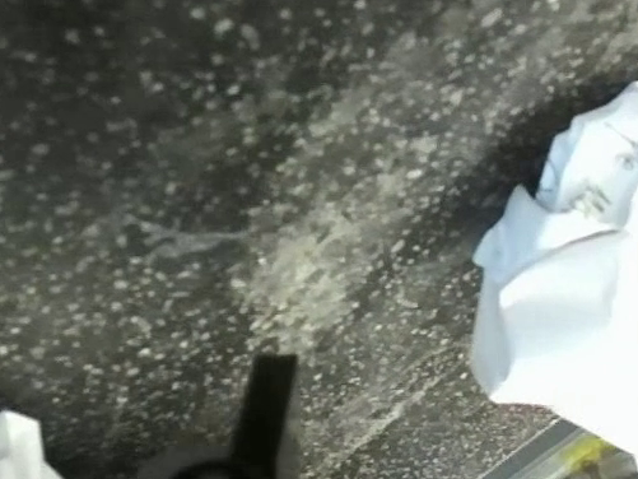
Operator: Could you estimate how far point [15, 380] is from the camera? (Unit: cm) Round it. Say it as you would aloud.
Robot: nineteen centimetres
Operator: Farther one, point [194, 364] or point [246, 465]?
Robot: point [194, 364]
Operator: Give me the range from the camera to point [457, 252]. (Unit: cm) Round it. Say it as you would aloud.
Robot: twenty-two centimetres
Operator: What's the z-distance of point [327, 116] from the camera? (Unit: cm) Round it. Say it as you would aloud.
Robot: sixteen centimetres
Operator: Give me the depth of point [494, 5]. (Unit: cm) Round it. Say it as you would aloud.
Robot: sixteen centimetres
